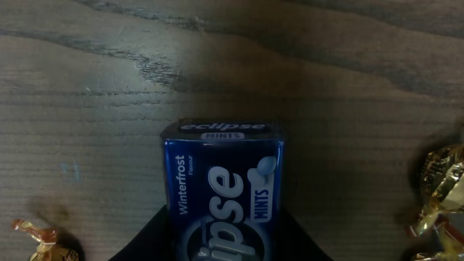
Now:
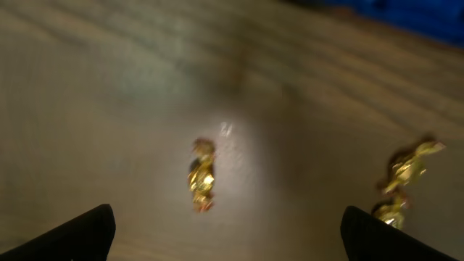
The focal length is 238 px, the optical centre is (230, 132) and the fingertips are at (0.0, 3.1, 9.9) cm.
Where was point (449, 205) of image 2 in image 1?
out of view
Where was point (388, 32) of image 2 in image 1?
out of view
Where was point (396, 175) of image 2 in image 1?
[433, 195]
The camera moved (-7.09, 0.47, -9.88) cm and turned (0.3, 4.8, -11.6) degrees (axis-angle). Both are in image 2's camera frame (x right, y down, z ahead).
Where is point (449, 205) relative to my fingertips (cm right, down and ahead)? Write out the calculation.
Match in image 1: out of view, so can't triangulate
Depth by eye: about 21.6 cm
Right of the camera = (x - centre x) * depth / focal length = (449 - 230) * 21.6 / 238 = 19.9 cm
Down from the camera = (y - centre y) * depth / focal length = (205 - 132) * 21.6 / 238 = 6.6 cm
From the fingertips = (right, down, depth) - fingertips = (19.9, 6.6, 21.6) - (0.0, 3.1, 9.9) = (19.9, 3.5, 11.7) cm
Between the fingers? no
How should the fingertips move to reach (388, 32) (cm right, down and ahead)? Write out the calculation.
Match in image 1: out of view, so can't triangulate
Depth by eye: about 17.5 cm
Right of the camera: about 11.8 cm
Down from the camera: about -7.4 cm
From the fingertips = (right, down, depth) - fingertips = (11.8, -7.4, 17.5) - (0.0, 3.1, 9.9) = (11.8, -10.5, 7.6) cm
Between the fingers? no
